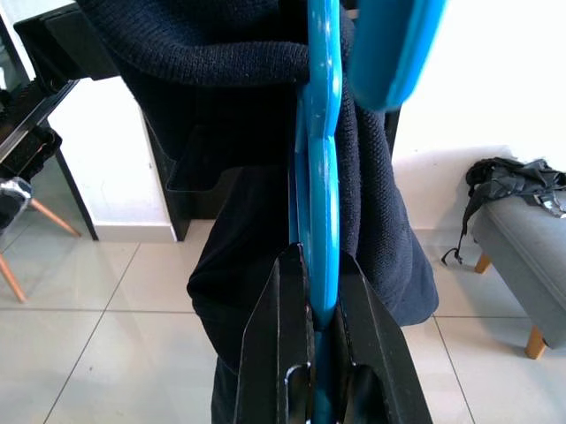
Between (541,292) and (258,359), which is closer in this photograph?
(258,359)

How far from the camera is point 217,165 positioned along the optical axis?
0.525 feet

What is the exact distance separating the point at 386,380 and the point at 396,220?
5.7 cm

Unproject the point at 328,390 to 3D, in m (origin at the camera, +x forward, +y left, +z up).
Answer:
(0.073, -0.009, -0.038)

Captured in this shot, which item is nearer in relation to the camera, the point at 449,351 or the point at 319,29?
the point at 319,29

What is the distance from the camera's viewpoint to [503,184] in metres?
1.03

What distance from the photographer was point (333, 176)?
7.0 centimetres

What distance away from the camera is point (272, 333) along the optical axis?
0.07 meters

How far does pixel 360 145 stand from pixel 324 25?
1.54 inches

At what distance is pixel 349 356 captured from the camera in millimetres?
65

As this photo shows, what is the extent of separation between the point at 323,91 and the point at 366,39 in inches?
0.48

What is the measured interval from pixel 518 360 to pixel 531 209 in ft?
1.37

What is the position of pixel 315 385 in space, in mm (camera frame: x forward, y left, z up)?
(70, -6, -35)

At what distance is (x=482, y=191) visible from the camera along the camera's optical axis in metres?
1.06

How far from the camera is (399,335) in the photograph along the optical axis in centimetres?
7.1

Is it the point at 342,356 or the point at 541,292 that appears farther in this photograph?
the point at 541,292

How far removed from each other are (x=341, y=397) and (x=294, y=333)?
0.02 meters

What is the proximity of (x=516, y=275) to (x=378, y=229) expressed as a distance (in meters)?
1.07

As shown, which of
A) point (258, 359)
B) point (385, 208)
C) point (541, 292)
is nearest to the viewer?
point (258, 359)

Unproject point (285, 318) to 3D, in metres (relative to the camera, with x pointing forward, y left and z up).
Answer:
(0.070, -0.001, -0.022)

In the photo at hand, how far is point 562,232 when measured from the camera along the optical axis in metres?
0.92

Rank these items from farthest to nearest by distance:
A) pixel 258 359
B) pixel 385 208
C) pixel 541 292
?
1. pixel 541 292
2. pixel 385 208
3. pixel 258 359

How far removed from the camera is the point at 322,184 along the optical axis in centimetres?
6.9
